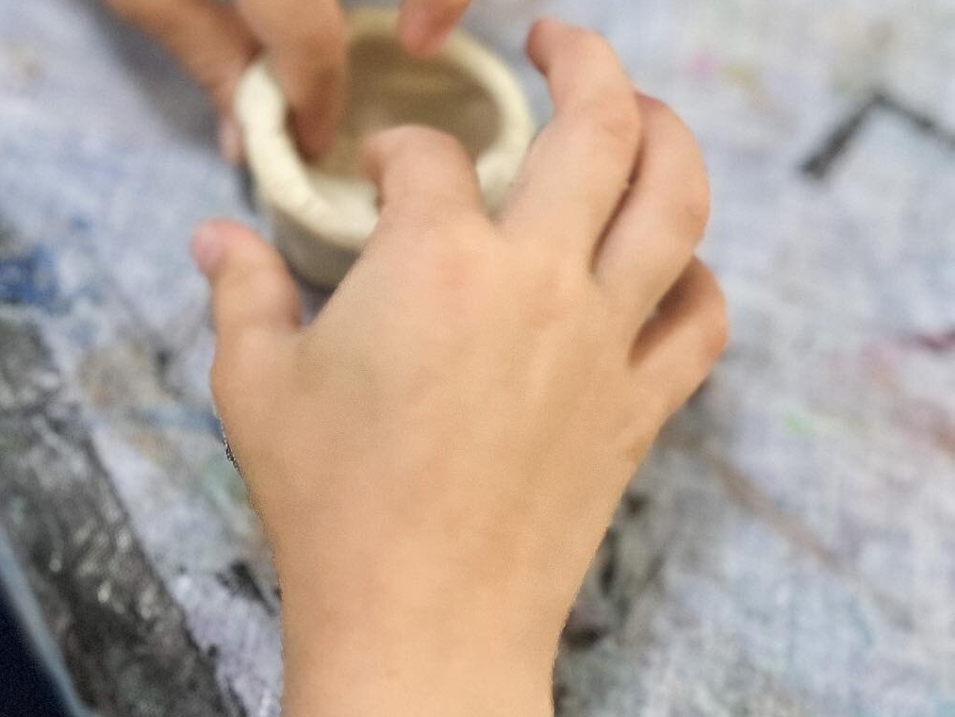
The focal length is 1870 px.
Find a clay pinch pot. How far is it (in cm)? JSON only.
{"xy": [373, 105], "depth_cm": 34.1}
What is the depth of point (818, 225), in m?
0.338
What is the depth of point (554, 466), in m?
0.274
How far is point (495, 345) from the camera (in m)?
0.272
